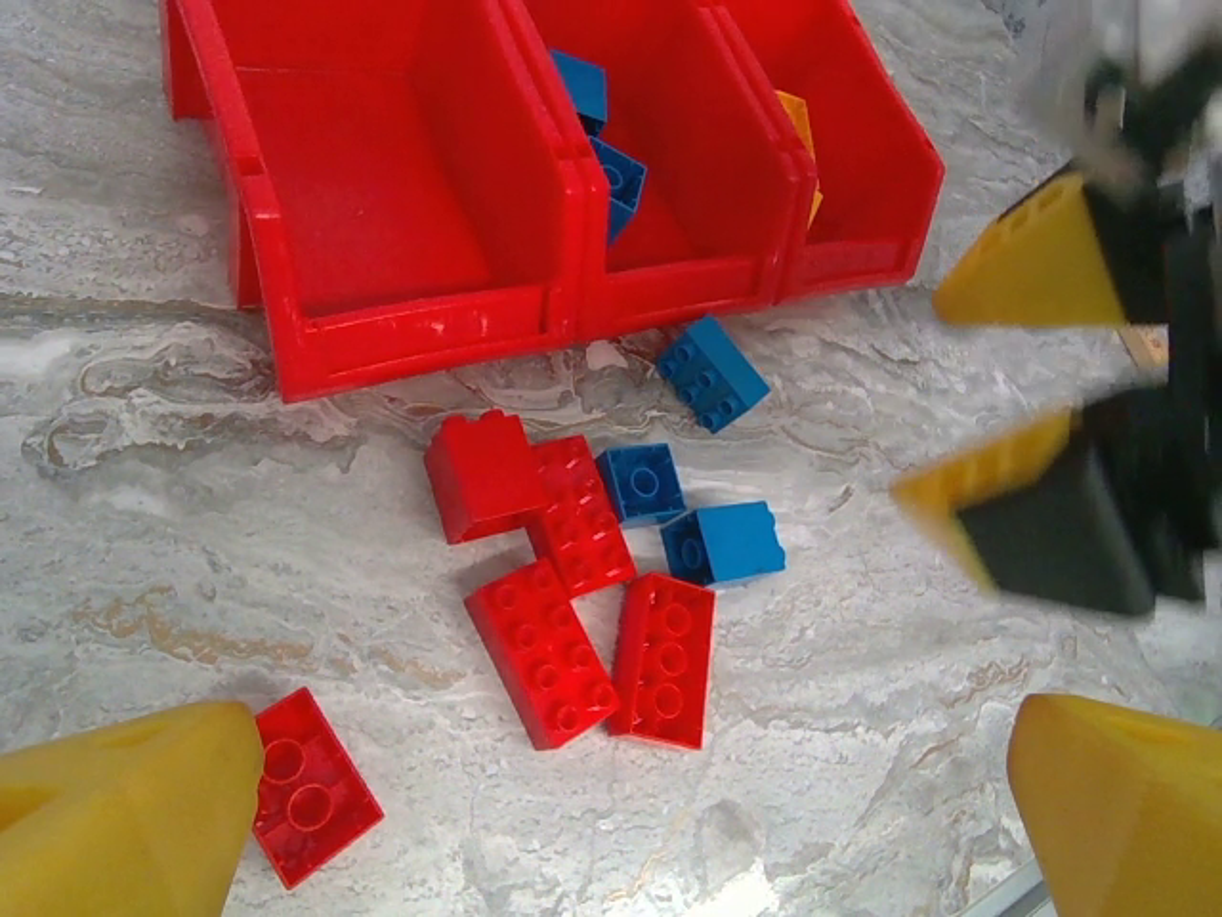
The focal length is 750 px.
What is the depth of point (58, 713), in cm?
22.1
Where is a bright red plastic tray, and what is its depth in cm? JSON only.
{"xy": [417, 186], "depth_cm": 34.6}
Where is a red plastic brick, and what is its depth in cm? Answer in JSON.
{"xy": [316, 803], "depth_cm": 22.4}
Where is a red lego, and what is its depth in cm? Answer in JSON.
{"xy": [663, 650], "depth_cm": 29.8}
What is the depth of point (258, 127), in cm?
32.0
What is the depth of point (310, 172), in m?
0.324
